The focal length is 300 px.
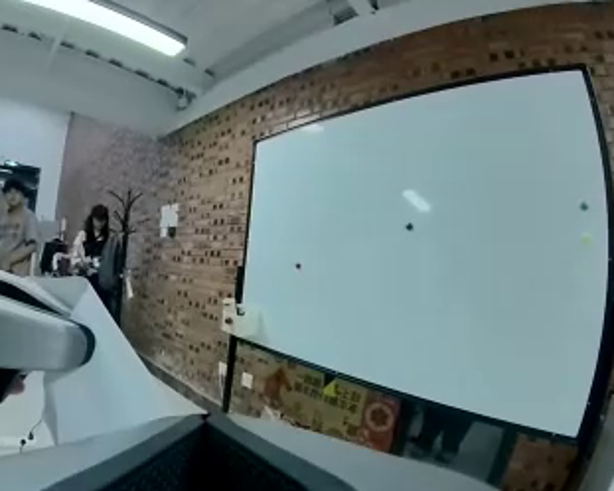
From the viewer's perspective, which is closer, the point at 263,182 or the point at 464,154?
the point at 464,154

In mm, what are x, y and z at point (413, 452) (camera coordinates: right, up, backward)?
(398, -674, -899)

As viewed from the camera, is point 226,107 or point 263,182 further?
point 226,107

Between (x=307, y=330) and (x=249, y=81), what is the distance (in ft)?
6.292

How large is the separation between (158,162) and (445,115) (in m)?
2.669

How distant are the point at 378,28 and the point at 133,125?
7.425 feet

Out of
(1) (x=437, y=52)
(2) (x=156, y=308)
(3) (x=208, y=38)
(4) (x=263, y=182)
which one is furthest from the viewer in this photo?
(2) (x=156, y=308)

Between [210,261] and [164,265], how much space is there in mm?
647

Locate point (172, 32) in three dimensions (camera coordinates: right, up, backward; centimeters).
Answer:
(-69.8, 129.0, -145.1)

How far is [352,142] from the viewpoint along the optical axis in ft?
3.282

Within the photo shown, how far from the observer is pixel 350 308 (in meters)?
0.932

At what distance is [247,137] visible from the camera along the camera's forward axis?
6.740 feet

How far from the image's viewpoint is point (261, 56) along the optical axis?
2111 millimetres

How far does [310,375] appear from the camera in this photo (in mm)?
1156

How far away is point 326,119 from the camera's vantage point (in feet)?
3.512

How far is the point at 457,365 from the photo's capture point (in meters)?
0.735

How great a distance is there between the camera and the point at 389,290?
34.31 inches

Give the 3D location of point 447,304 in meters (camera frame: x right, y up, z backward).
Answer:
(0.367, -0.145, -0.778)

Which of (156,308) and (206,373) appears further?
(156,308)

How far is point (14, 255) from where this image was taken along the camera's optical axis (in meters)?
1.614

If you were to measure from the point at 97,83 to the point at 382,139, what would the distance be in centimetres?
245.6

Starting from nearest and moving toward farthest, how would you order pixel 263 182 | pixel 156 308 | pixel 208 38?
pixel 263 182, pixel 208 38, pixel 156 308

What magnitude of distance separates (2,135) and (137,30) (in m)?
5.239
